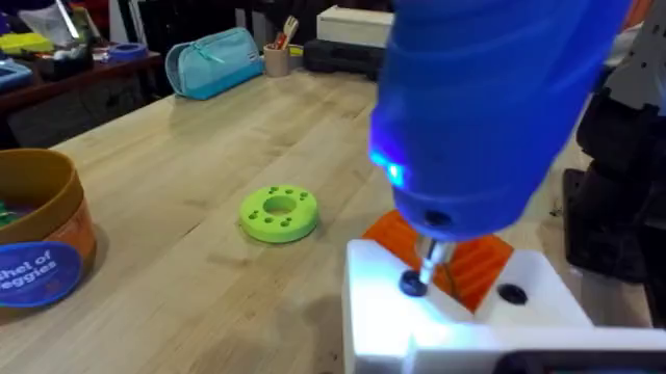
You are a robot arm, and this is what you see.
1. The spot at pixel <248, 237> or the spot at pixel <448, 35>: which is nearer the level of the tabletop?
the spot at pixel <248, 237>
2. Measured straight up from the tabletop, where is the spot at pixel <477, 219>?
about 22.6 centimeters
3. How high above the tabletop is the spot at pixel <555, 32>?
about 26.9 centimeters
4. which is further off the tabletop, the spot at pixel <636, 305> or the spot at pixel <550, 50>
the spot at pixel <550, 50>
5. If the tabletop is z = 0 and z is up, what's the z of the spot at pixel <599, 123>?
about 13.0 centimeters
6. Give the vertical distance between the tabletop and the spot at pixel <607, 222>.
about 2.5 centimeters
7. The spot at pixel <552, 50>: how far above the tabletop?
about 26.6 centimeters
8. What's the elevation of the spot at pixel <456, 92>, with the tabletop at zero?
about 25.7 centimeters
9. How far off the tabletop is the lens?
about 28.3 centimeters
